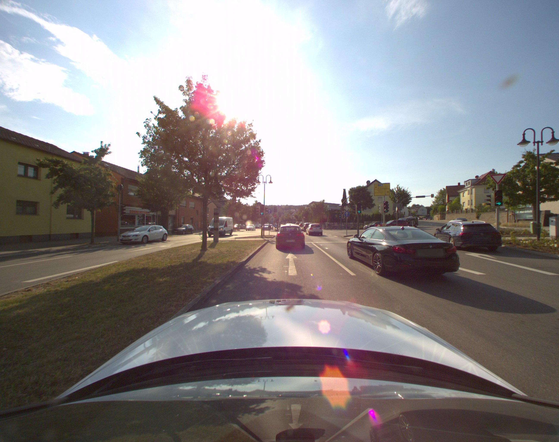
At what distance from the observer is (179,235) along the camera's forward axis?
2847 centimetres

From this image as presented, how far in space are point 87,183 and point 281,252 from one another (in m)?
14.9

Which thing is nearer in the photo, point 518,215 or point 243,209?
point 518,215

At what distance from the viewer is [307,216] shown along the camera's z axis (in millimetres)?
75791

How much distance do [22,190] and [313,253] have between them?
21.4 m

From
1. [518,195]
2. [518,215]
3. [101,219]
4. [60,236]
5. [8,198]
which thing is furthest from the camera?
[518,215]

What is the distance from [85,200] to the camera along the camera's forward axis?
1544 cm

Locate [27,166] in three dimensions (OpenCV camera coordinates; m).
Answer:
(-19.22, -3.96, 15.68)

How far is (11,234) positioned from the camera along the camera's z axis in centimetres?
1473

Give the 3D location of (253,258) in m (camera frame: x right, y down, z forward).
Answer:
(-1.31, 1.67, 9.13)

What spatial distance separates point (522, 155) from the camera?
17520mm

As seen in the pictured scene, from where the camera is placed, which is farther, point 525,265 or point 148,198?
point 148,198

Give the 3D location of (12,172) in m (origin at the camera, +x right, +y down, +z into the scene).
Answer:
(-19.05, -3.26, 14.71)

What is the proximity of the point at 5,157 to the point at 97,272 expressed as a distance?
1659 centimetres

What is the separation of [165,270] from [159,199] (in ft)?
69.3

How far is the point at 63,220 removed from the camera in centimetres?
1814

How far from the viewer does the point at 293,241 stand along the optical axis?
11.8 m

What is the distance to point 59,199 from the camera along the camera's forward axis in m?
14.9

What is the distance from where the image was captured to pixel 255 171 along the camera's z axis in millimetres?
9747

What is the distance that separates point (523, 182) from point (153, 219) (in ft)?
134

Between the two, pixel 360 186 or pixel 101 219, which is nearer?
pixel 101 219

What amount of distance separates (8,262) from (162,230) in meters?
10.2

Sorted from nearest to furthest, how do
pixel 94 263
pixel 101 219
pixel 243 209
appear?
pixel 94 263
pixel 101 219
pixel 243 209
